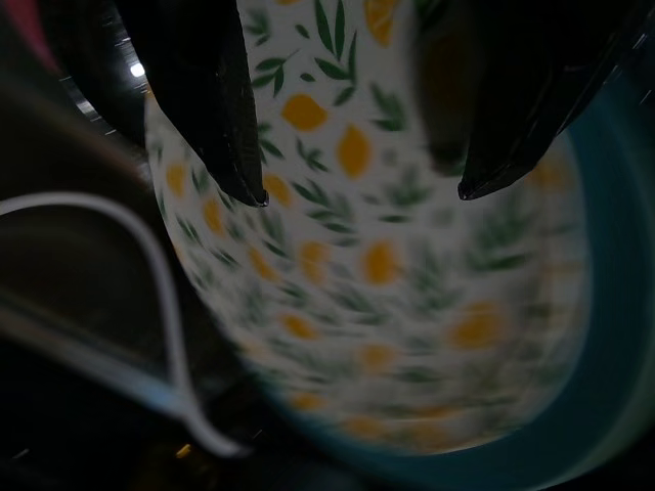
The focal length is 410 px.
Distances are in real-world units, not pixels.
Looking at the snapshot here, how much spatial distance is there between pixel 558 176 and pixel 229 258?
0.124m

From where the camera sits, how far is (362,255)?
138mm

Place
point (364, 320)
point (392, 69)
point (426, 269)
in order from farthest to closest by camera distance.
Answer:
point (364, 320) → point (426, 269) → point (392, 69)

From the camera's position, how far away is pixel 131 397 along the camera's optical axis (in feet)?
1.183

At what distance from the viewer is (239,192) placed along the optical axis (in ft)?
0.334

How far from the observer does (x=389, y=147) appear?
118 millimetres

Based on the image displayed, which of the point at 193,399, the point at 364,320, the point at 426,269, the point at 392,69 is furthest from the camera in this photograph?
the point at 193,399

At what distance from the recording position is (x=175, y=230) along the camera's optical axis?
177mm

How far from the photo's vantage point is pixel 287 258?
0.156m

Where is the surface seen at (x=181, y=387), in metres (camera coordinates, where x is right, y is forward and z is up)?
(-0.122, 0.338, -0.114)

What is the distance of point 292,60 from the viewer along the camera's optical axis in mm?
115

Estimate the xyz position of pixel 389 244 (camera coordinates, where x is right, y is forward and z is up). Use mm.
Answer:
(20, 131, 2)

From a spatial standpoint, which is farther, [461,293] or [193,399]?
[193,399]

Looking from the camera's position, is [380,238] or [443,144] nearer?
[443,144]

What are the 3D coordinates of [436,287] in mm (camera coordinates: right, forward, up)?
(35, 129, -12)

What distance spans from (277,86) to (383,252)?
0.199 feet

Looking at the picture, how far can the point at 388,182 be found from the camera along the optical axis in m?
0.123

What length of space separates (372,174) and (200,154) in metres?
0.054

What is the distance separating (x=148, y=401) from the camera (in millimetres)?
361

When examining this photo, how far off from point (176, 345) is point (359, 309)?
248 mm

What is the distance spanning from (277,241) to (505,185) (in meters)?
0.086

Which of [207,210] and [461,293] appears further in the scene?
[207,210]

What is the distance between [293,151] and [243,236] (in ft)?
0.157
